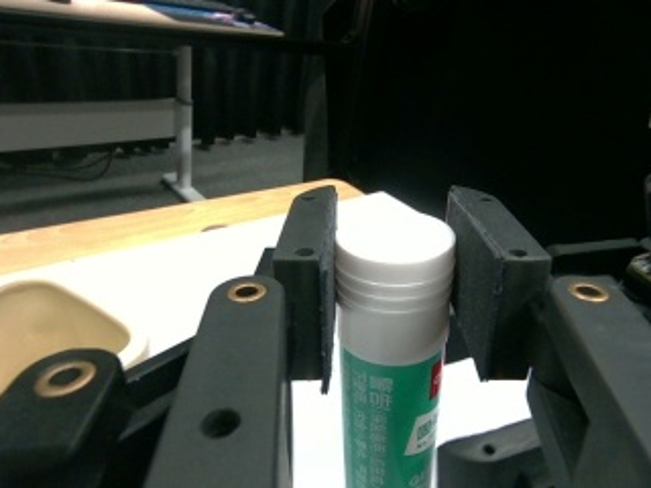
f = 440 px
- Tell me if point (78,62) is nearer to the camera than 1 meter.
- No.
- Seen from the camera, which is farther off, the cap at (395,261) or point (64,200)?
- Point (64,200).
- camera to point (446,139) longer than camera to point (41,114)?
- No.
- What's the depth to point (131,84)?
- 2.03 meters.
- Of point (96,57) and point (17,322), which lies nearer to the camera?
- Point (17,322).
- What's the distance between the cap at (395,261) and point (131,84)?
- 2.25 meters.
